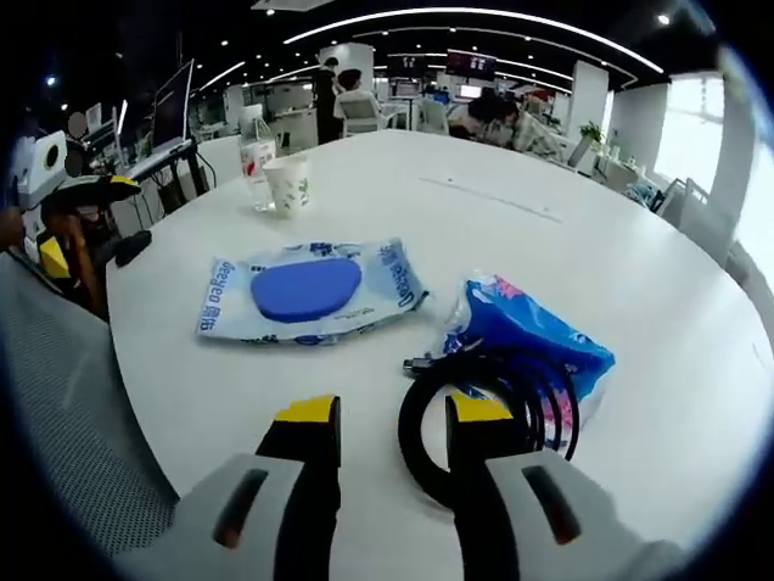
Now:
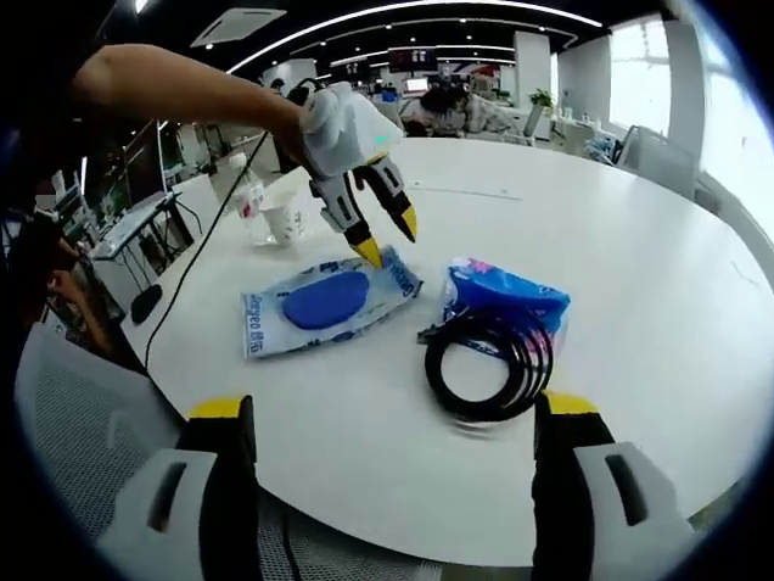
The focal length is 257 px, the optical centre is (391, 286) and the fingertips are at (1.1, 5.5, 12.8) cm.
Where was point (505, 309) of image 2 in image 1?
[528, 355]
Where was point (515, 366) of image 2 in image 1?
[524, 436]
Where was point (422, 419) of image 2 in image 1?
[389, 481]
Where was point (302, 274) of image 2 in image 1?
[287, 250]
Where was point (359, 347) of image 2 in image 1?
[327, 359]
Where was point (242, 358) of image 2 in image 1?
[193, 335]
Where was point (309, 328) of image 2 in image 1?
[273, 318]
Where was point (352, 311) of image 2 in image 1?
[329, 309]
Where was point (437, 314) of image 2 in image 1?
[437, 341]
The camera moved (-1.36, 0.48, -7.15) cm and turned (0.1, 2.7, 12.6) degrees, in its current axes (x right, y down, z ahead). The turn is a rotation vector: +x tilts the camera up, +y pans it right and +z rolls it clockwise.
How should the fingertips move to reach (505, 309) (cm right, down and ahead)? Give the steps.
In image 1: (528, 355)
Lens distortion: too large to triangulate
Depth ≈ 23.7 cm
Right of the camera ≈ 11.3 cm
Down from the camera ≈ 2.3 cm
From the fingertips = (right, down, depth) − fingertips = (11.3, 2.3, 23.7) − (1.1, 5.5, 12.8) = (10.2, -3.2, 10.9) cm
Between the fingers? no
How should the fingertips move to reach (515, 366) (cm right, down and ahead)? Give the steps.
In image 1: (524, 436)
Lens distortion: too large to triangulate
Depth ≈ 20.8 cm
Right of the camera ≈ 11.3 cm
Down from the camera ≈ 7.2 cm
From the fingertips = (right, down, depth) − fingertips = (11.3, 7.2, 20.8) − (1.1, 5.5, 12.8) = (10.2, 1.7, 8.0) cm
Between the fingers? no
